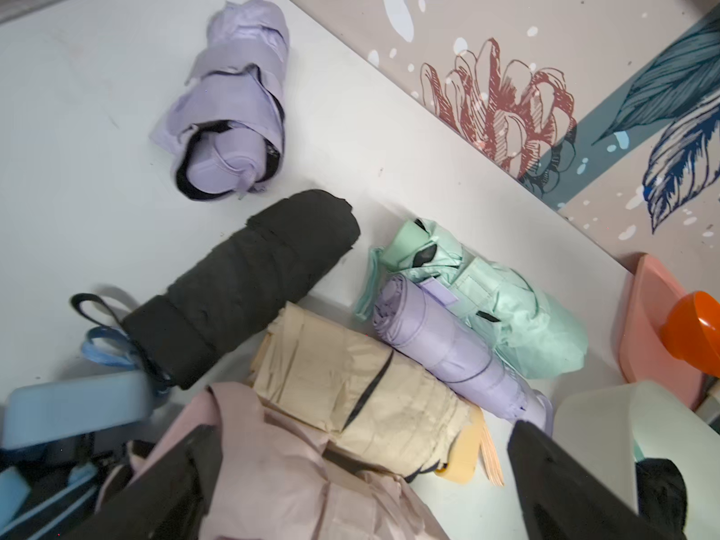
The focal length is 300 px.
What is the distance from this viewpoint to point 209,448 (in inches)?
3.60

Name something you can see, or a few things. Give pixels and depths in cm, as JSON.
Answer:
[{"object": "beige umbrella", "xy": [359, 374], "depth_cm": 19.2}]

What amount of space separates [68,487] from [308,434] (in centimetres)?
10.0

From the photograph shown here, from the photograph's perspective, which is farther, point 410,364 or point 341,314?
point 341,314

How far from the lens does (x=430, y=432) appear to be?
0.202m

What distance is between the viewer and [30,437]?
0.134 meters

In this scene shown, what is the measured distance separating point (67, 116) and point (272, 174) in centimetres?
15.1

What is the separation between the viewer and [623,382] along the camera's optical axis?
369 mm

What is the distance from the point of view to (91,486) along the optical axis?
13.0cm

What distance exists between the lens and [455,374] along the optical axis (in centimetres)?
21.7

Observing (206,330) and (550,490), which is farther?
(206,330)

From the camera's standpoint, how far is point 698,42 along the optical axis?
31.9 cm

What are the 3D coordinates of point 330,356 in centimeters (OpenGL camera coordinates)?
(-1.8, -5.0, -18.8)

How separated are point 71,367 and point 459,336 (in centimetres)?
23.8

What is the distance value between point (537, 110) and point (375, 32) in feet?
0.819

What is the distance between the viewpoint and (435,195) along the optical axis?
13.97 inches

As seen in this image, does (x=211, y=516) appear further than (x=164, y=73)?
No

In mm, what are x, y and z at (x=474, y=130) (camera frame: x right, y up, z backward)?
(177, 201, -457)
